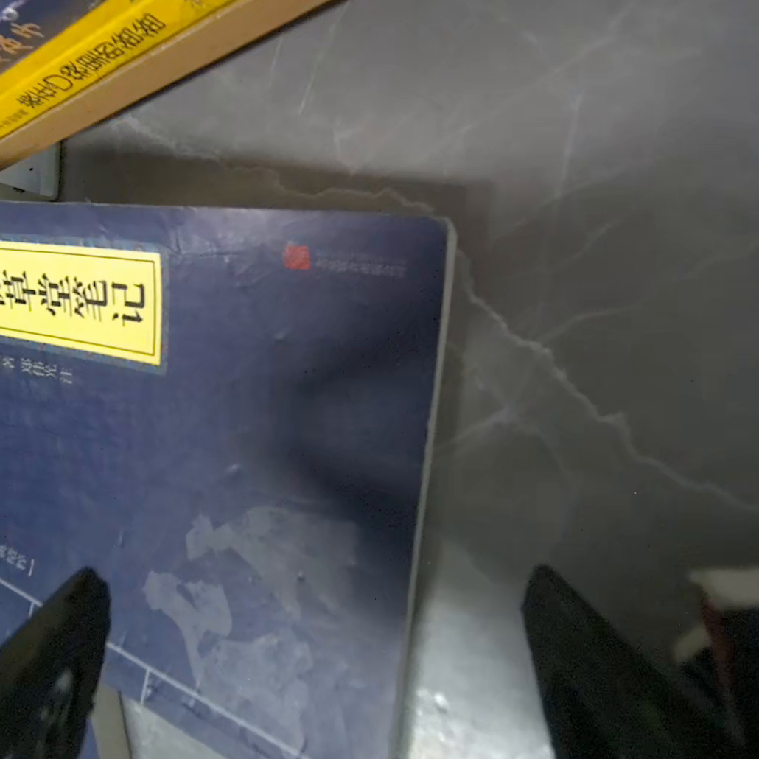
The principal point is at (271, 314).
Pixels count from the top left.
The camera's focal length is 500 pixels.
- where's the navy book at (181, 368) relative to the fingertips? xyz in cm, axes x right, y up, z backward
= (-3.4, 3.5, -4.3)
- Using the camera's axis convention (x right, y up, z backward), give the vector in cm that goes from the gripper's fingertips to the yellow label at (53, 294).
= (-7.7, 5.4, -5.7)
